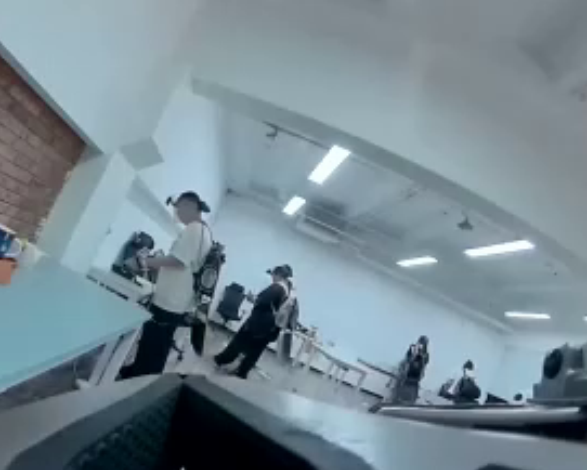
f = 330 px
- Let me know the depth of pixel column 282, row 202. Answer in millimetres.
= 5895
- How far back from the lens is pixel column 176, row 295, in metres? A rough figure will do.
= 2.12
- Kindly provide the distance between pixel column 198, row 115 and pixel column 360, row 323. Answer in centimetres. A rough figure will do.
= 455
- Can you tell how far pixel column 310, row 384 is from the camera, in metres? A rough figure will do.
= 4.94
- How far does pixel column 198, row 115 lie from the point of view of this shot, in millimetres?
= 2904
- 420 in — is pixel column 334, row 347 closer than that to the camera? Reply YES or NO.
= YES
